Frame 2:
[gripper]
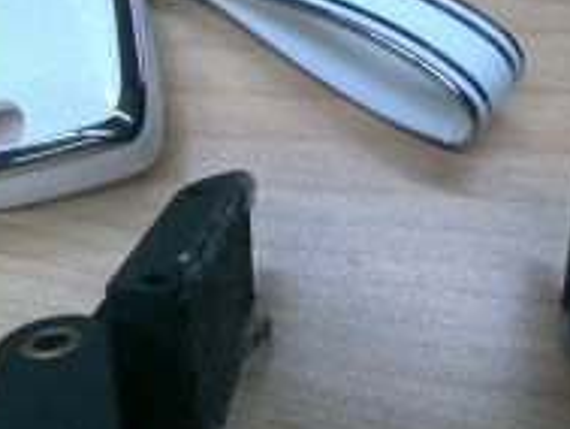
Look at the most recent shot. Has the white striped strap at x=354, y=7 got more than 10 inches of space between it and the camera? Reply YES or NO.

NO

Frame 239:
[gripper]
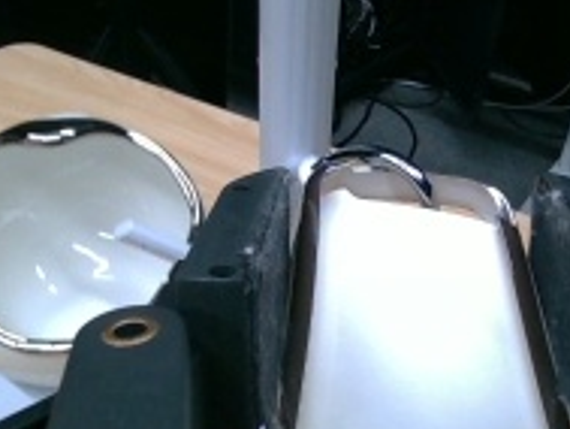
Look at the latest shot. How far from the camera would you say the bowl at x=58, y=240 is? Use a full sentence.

By my estimate, the bowl at x=58, y=240 is 14.9 inches from the camera.

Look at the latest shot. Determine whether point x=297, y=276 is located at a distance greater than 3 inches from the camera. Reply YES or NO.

YES

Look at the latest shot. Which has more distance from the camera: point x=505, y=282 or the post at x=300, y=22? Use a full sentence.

Checking the post at x=300, y=22 against point x=505, y=282, the farther from the camera turns out to be the post at x=300, y=22.

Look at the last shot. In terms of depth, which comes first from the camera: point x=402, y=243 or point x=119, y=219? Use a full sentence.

Between point x=402, y=243 and point x=119, y=219, the lens is nearest to point x=402, y=243.

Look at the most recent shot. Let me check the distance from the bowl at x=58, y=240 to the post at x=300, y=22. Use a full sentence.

The post at x=300, y=22 lies at a distance from the bowl at x=58, y=240 of about 10.3 inches.

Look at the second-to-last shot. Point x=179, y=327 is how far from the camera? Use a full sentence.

The estimated depth of point x=179, y=327 from the camera is 2.7 inches.

